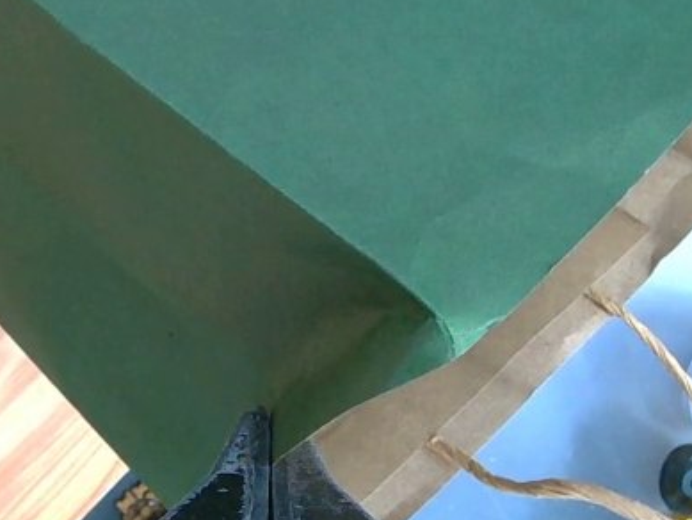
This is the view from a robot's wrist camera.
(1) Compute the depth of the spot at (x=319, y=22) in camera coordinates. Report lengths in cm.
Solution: Estimated at 11.8 cm.
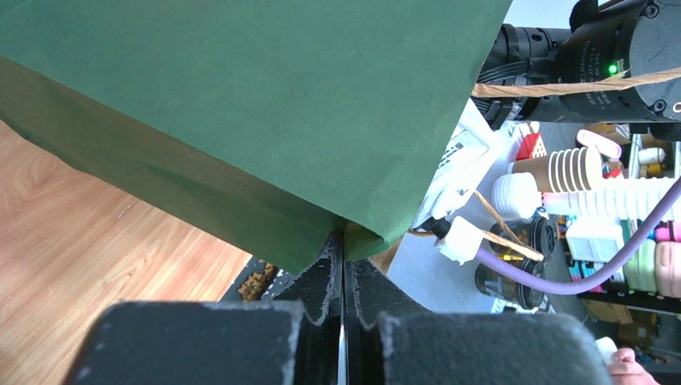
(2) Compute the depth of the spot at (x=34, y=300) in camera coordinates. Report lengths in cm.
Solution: Estimated at 24.6 cm.
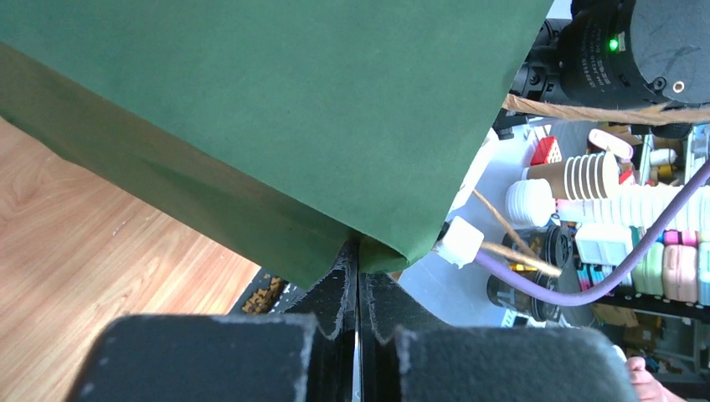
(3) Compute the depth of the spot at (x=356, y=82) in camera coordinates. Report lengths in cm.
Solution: Estimated at 12.3 cm.
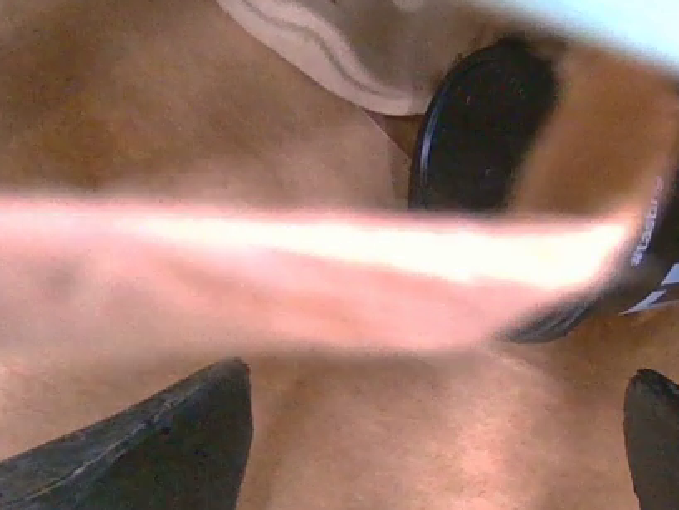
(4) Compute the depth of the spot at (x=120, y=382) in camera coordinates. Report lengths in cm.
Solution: Estimated at 27.1 cm.
